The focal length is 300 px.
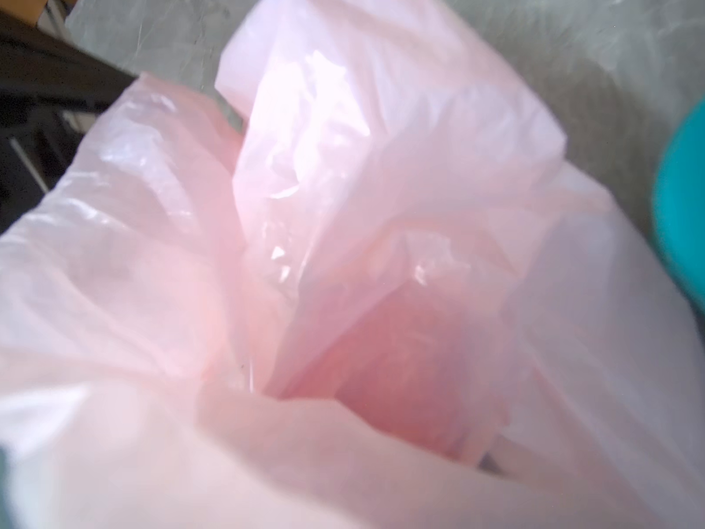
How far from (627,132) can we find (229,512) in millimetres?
224

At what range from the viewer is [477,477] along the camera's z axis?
67mm

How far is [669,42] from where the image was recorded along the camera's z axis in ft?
0.49

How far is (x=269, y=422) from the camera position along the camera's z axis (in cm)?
9.4

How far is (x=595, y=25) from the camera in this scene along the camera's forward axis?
16.0cm

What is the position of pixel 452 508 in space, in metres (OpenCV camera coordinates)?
(0.026, 0.059, 0.078)

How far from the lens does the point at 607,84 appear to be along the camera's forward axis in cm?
15.8

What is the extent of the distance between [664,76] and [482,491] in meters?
0.21

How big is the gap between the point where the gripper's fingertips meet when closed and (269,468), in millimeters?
28

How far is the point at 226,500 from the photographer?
63mm

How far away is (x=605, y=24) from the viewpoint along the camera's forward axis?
15.9 cm

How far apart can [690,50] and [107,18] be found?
0.51 metres

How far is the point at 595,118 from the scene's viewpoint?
160mm

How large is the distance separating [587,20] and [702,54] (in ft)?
0.18

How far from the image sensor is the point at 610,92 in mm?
158

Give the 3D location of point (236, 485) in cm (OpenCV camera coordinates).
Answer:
(-2.5, 4.5, 6.6)

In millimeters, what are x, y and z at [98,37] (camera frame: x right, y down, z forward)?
(-293, -245, 339)

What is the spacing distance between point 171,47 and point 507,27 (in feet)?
0.99

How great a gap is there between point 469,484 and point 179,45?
0.38m
